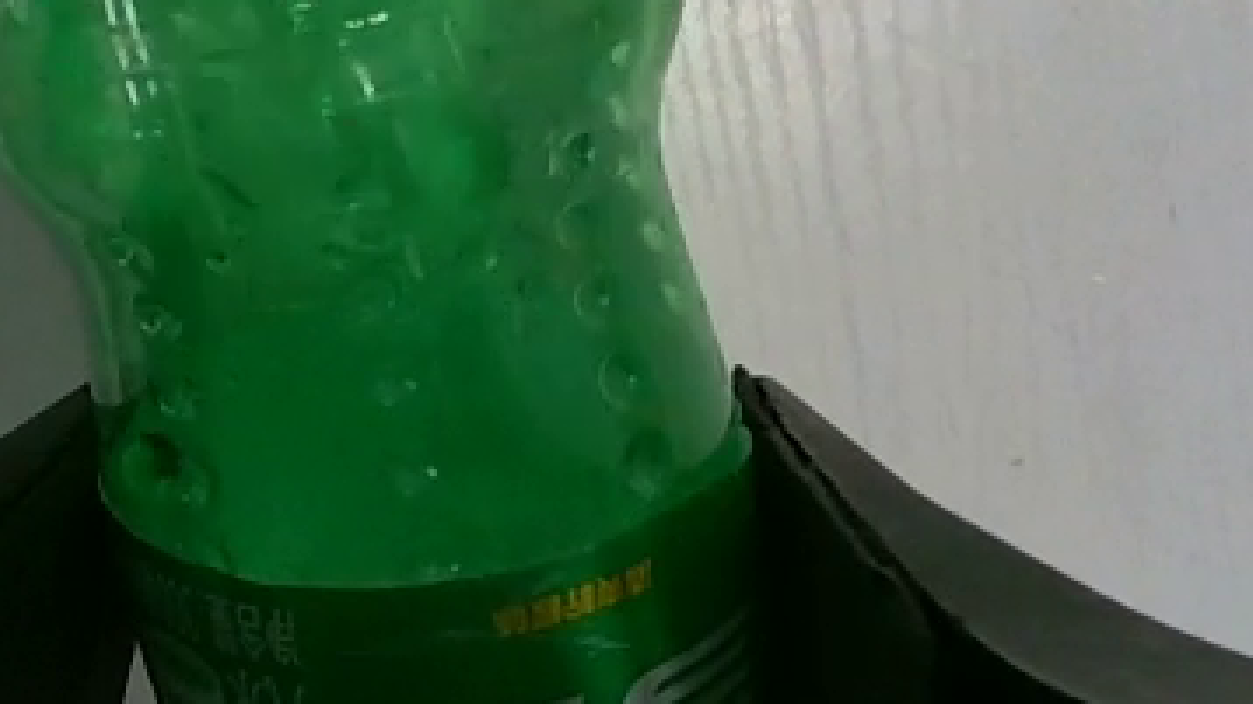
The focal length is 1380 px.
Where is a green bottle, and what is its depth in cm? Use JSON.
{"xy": [313, 5], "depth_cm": 9.6}
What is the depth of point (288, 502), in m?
0.102
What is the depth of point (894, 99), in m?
0.157
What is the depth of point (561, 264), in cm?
10.3
